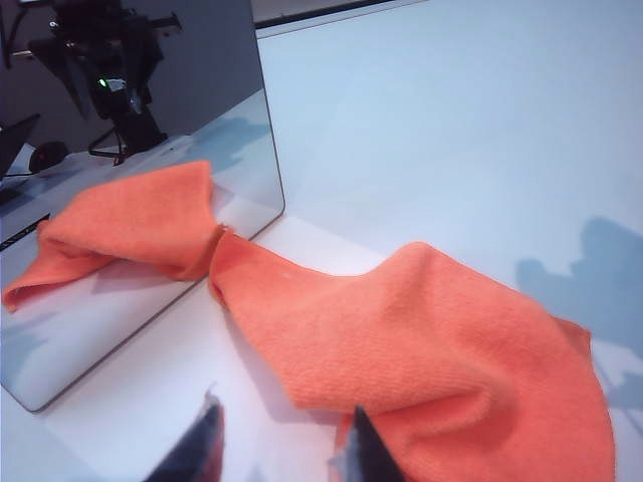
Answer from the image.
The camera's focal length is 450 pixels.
<question>Operator question: is the cloth at (442, 351) to the gripper's left in this view?</question>
<answer>No</answer>
